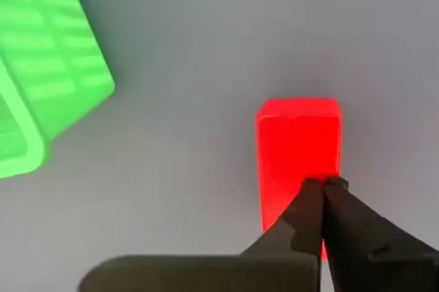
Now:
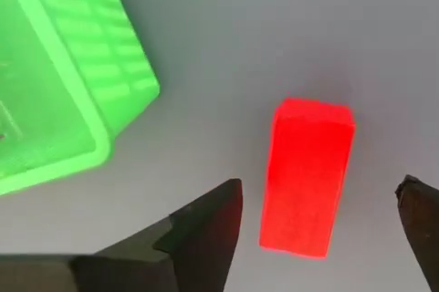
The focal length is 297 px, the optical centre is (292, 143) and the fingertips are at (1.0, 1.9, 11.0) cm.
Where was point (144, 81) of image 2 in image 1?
[95, 79]
